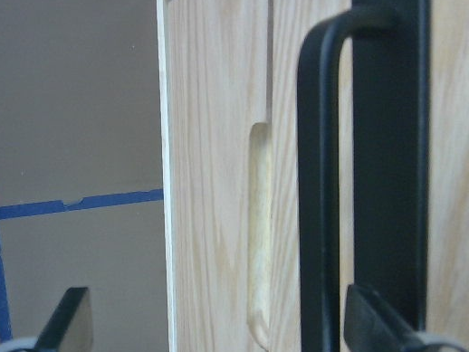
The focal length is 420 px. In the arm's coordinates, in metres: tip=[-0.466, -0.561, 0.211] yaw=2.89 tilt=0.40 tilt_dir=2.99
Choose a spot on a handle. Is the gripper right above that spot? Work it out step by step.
Handle: pixel (365, 21)
Where the gripper would land: (107, 206)
Offset right in the picture ≈ 0.038 m
Offset up in the picture ≈ 0.096 m
Picture right, in the arm's axes = (cos(yaw), sin(yaw)) = (cos(2.89), sin(2.89)) = (-0.969, 0.249)
Picture up, in the arm's axes = (-sin(yaw), cos(yaw)) = (-0.249, -0.969)
Move = offset right × picture right + offset up × picture up = 0.038 × (-0.969, 0.249) + 0.096 × (-0.249, -0.969) = (-0.061, -0.084) m
Target = tip + move = (-0.466, -0.561) + (-0.061, -0.084) = (-0.527, -0.645) m
Distance to move = √((-0.061)² + (-0.084)²) = 0.104 m
Lined up (within 0.02 m)? 0.104 ≥ 0.02, so no
